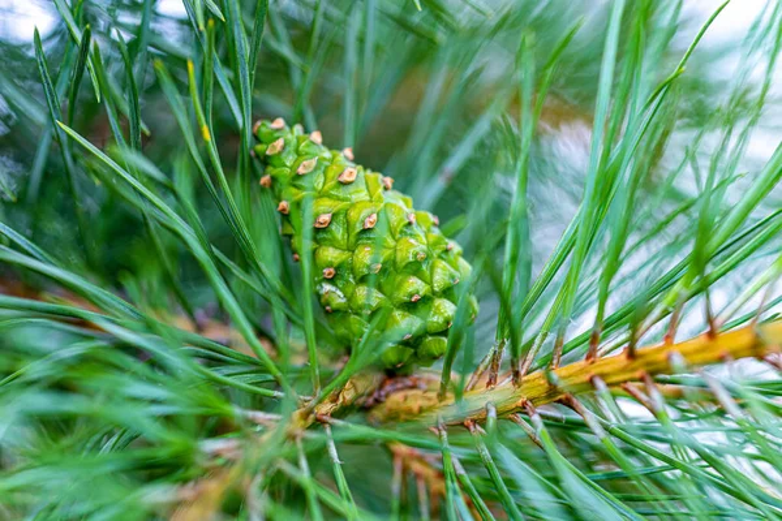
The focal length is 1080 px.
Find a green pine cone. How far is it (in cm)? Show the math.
Pixel: (364, 246)
Endpoints: (267, 121), (445, 351)
Span in pixels = sqrt((445 - 267)^2 + (351 - 121)^2) = 291 px
Actual span: about 4.4 cm
Distance from the camera = focal length * actual span / span in pixels = 1080 * 4.4 / 291 = 16.3 cm
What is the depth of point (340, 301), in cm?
16.3
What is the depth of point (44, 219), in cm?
18.7
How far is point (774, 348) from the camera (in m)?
0.14
